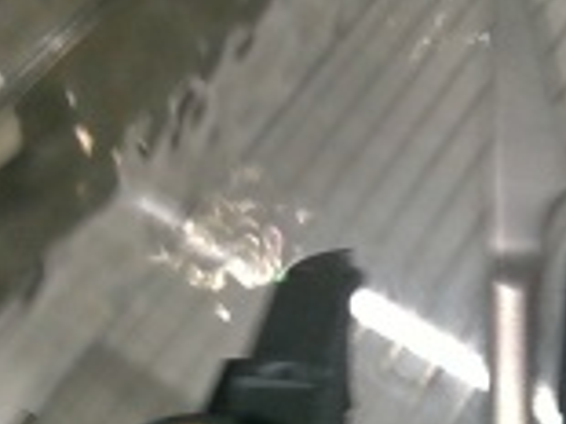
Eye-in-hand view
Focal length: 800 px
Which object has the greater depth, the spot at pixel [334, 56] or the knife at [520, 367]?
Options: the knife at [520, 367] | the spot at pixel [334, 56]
the spot at pixel [334, 56]
